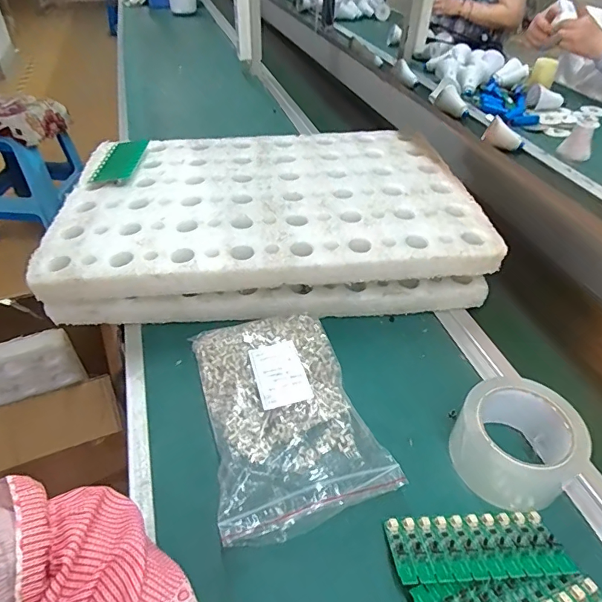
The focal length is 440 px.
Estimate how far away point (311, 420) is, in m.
0.425
